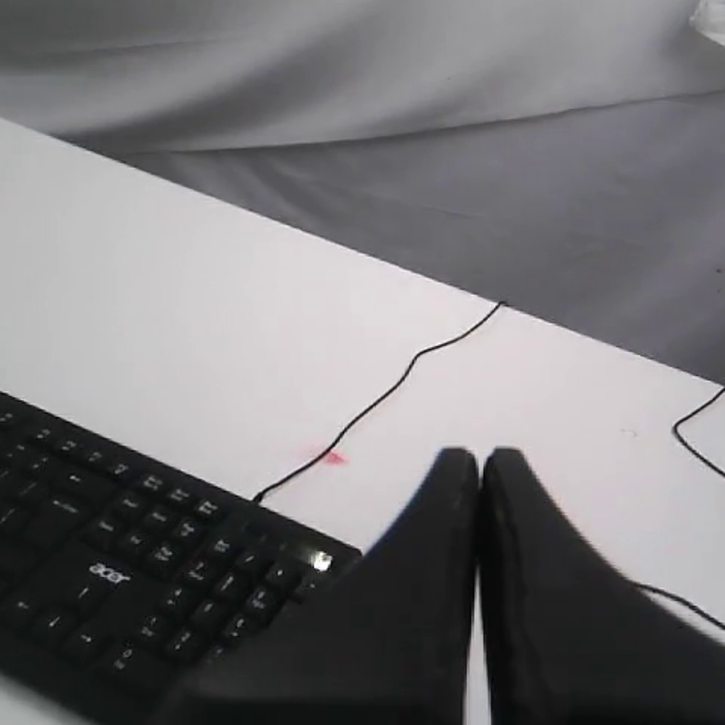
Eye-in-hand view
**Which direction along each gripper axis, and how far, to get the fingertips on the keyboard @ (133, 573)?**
17.9 cm to the left, then 18.7 cm down, then 23.3 cm forward

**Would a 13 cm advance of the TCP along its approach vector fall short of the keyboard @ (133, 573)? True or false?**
true

